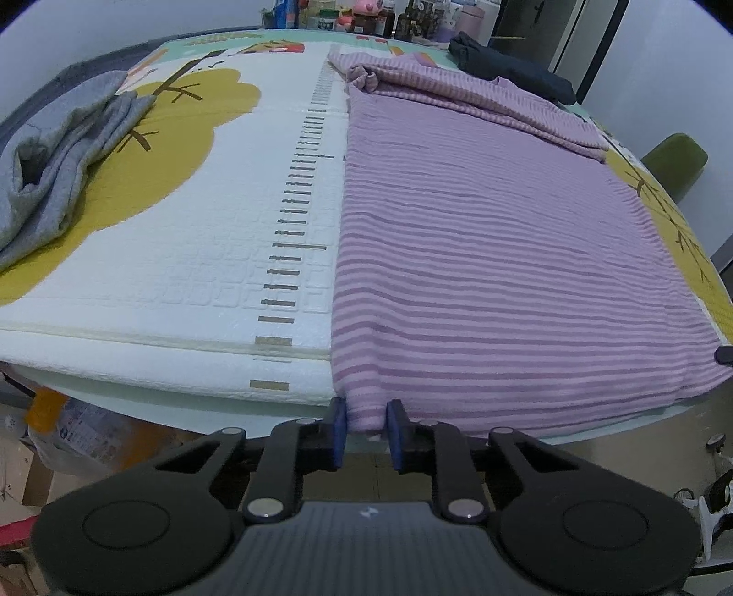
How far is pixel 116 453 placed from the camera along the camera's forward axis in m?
0.42

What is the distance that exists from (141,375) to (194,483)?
122mm

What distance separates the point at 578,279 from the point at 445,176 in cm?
14.1

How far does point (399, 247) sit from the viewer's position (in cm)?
21.4

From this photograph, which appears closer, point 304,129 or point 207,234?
point 207,234

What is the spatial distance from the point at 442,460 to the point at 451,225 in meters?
0.19

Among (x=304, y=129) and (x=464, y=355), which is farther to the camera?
(x=304, y=129)

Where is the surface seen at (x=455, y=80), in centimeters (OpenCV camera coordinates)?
(13.2, -36.2, 40.6)

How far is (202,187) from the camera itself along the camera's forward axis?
22.7 centimetres

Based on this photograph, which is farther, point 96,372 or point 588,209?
point 588,209

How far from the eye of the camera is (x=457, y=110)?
38.1cm

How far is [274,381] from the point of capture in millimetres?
165

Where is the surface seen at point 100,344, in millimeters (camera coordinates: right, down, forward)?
(-154, 13, 153)

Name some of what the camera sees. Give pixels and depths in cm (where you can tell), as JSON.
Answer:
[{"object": "grey garment", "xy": [55, 155]}, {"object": "mat", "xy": [183, 256], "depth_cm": 19.3}, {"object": "purple striped shirt", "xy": [495, 256], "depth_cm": 22.7}, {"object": "dark garment", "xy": [509, 63], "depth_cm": 54.2}]

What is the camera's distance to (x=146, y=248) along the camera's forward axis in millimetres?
191

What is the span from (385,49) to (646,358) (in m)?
0.77

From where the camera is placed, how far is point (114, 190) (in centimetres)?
21.6

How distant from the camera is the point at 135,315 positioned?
0.17m
